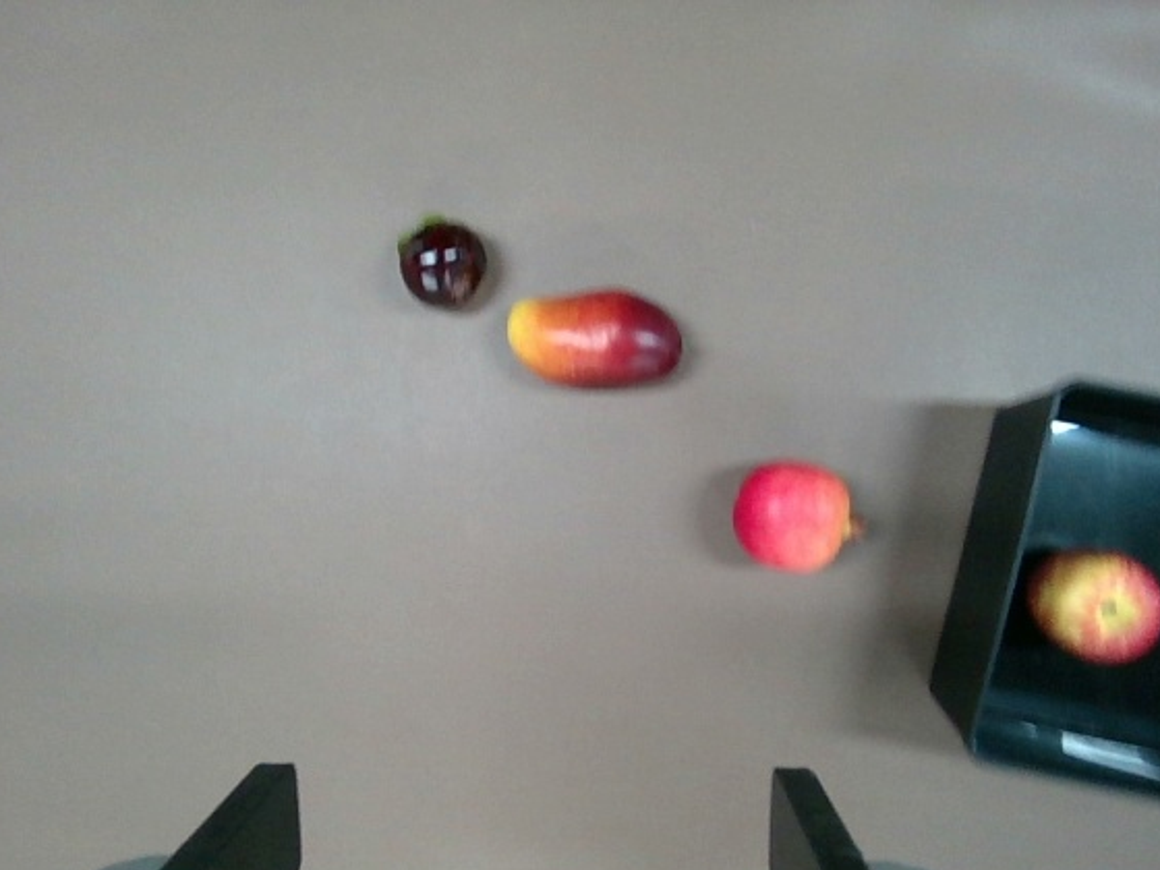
[request] If the arms must not cross, with one working from the image's left and the other from its right, which object goes to the left arm, the small dark glossy fruit near <442, 257> or the apple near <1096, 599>?
[reply] the small dark glossy fruit
[request] If a robot asked for the leftmost of the small dark glossy fruit near <442, 257> and the apple picked the small dark glossy fruit near <442, 257>, did it make a mistake?
[reply] no
